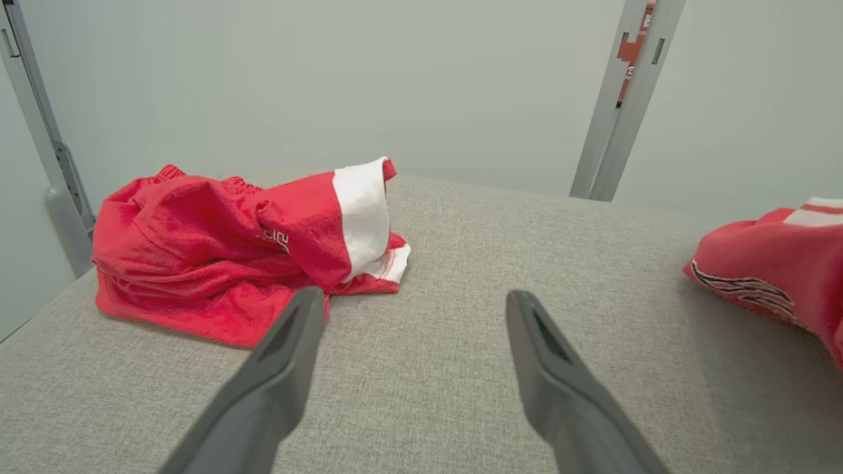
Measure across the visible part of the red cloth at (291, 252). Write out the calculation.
Actual span ≈ 19.2 cm
Edges: (93, 259), (409, 249)
Apparent span = sqrt((409 - 93)^2 + (259 - 249)^2) = 316 px
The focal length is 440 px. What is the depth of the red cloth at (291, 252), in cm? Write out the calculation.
Distance = focal length * actual span / apparent span = 440 * 19.2 / 316 = 26.7 cm
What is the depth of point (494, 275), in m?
0.314
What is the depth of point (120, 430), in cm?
20.9
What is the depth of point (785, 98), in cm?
62.5
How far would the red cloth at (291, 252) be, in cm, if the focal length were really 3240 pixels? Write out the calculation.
Distance = focal length * actual span / apparent span = 3240 * 19.2 / 316 = 196.9 cm
